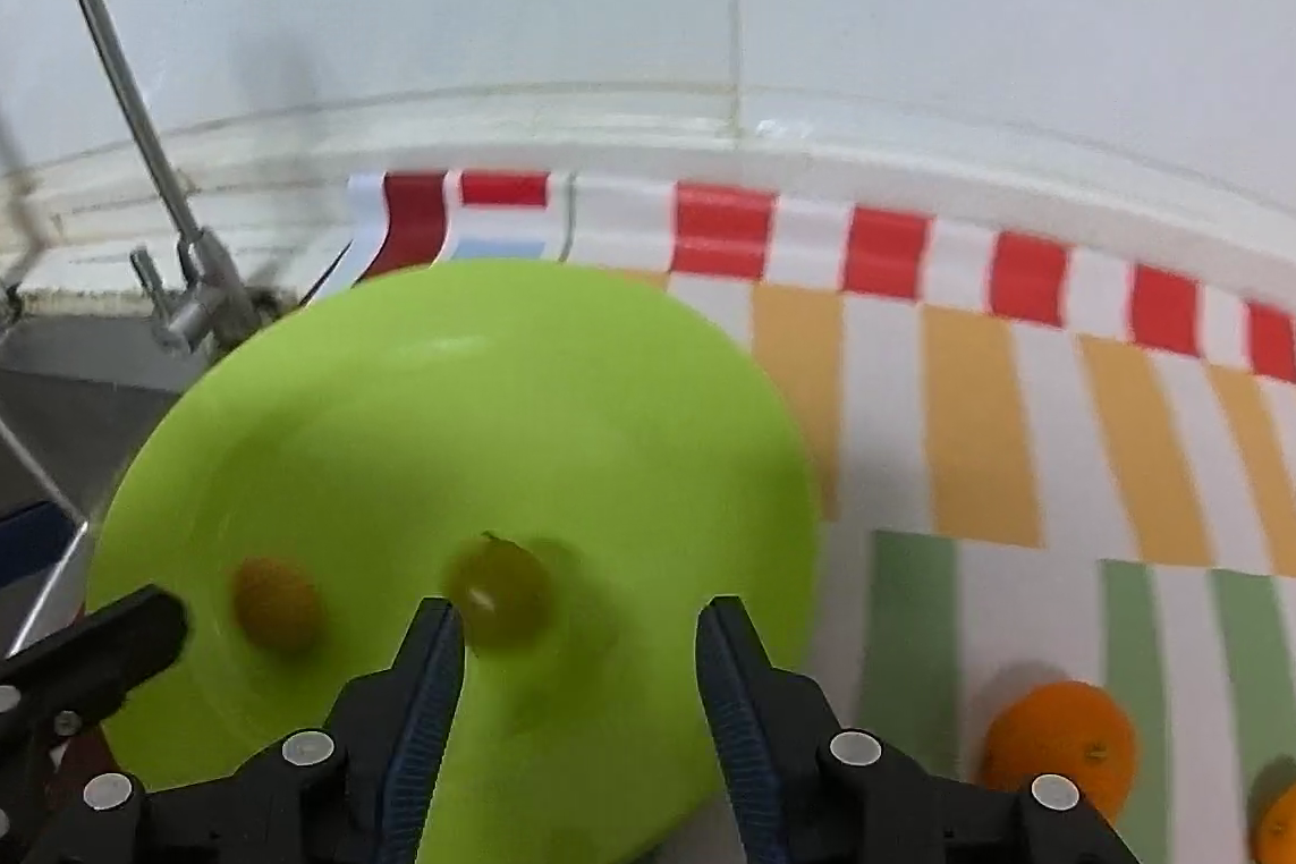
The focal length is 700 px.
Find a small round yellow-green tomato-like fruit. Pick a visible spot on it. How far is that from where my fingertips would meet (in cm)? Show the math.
Where the fingertips would meet: pixel (585, 621), depth: about 12.9 cm
Small round yellow-green tomato-like fruit: pixel (499, 590), depth: about 16.2 cm
Ahead = object depth - fingertip depth = 16.2 - 12.9 = 3.3 cm
Right of the fingertips: about -2.0 cm
Down from the fingertips: about 0.2 cm
Total distance = sqrt(ahead^2 + right^2 + down^2) = sqrt(3.3^2 + (-2.0)^2 + 0.2^2) = 3.9 cm
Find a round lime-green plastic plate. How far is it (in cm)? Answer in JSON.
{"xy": [625, 374], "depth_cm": 22.1}
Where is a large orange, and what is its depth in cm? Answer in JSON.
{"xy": [1059, 742], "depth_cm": 11.1}
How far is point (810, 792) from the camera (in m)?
0.072
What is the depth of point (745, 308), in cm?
25.6
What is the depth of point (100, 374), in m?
0.313
